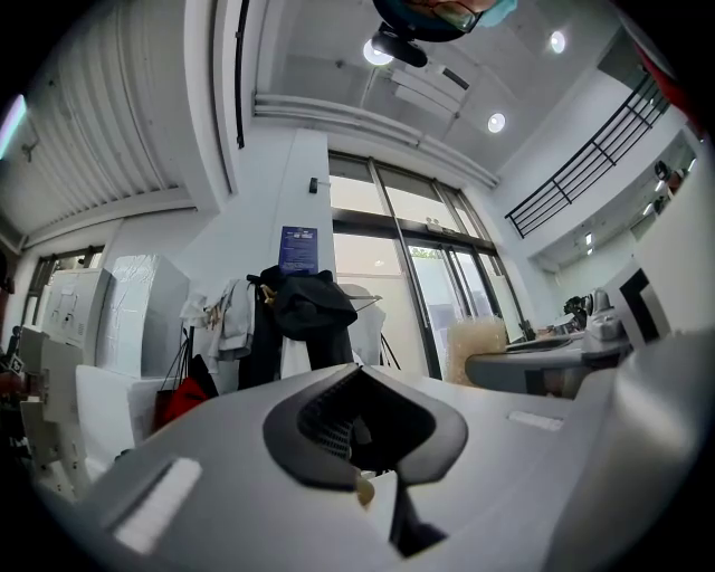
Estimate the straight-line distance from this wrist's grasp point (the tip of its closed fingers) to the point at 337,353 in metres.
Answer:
0.68

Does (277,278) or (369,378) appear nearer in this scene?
(369,378)

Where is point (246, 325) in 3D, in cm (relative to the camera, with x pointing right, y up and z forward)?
(-49.2, -19.6, 67.2)

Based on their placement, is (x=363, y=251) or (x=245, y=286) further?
(x=363, y=251)

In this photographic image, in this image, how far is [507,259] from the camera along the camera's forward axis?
289.2 centimetres

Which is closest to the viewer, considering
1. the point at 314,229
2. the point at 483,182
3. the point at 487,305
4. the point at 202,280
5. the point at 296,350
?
the point at 296,350

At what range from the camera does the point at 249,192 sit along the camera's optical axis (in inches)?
55.78

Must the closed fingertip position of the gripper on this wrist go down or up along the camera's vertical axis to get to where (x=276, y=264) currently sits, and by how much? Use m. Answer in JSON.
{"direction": "up", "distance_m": 0.192}

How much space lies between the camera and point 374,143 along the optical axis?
280.4cm

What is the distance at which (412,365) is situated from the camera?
61.39 inches

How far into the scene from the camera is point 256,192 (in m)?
1.44

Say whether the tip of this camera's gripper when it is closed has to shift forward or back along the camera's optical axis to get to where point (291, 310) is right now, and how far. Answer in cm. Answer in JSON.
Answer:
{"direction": "forward", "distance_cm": 54.3}

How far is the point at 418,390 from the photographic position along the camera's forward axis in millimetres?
74

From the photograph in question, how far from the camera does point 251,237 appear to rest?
1.23m

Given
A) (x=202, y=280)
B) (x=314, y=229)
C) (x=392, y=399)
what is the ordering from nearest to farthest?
(x=392, y=399) → (x=202, y=280) → (x=314, y=229)

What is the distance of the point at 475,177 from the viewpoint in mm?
3781

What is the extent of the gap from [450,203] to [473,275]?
6.049ft

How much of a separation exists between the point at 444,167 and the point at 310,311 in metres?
4.75

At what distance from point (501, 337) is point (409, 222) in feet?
8.30

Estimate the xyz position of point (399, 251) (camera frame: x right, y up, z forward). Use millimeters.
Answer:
(586, 406, 2159)

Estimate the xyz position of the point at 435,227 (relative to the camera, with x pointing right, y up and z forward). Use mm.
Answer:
(1284, 888, 2474)

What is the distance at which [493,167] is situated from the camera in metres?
3.68

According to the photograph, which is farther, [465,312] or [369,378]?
[465,312]

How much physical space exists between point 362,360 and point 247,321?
64.3 cm

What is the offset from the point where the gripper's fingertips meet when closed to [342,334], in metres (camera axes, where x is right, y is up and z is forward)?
(-0.068, -0.193, 0.662)

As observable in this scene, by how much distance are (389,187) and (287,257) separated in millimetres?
2514

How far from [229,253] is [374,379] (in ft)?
4.76
